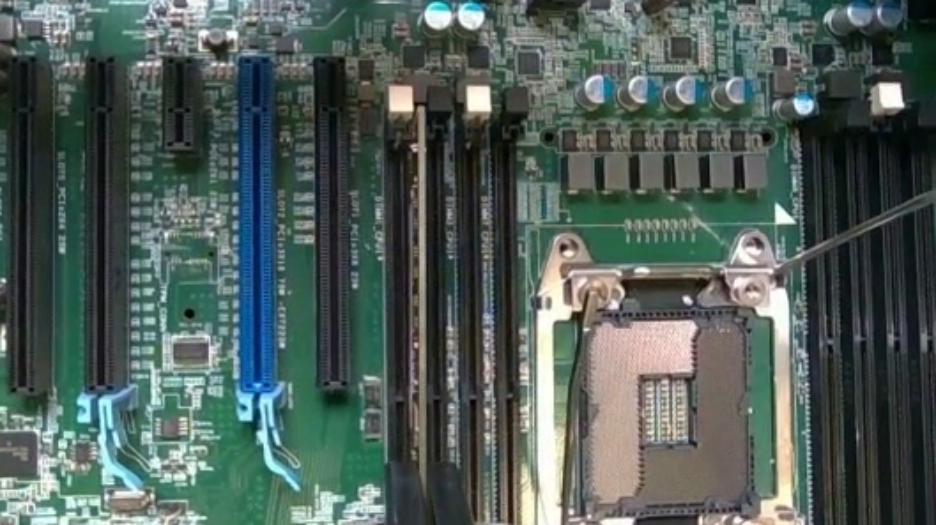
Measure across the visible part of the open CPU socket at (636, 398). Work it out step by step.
Physical size ≈ 7.8 cm
Opposite edges: (537, 400), (791, 395)
Apparent size = sqrt((791 - 537)^2 + (400 - 395)^2) = 254 px
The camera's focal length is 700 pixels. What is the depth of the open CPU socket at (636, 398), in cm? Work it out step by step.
Depth = focal length * physical size / apparent size = 700 * 7.8 / 254 = 21.5 cm
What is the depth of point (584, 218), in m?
0.203
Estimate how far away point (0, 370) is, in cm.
19.1
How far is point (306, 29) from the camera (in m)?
0.200
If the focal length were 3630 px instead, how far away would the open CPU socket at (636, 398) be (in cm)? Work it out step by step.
Depth = focal length * physical size / apparent size = 3630 * 7.8 / 254 = 111.5 cm
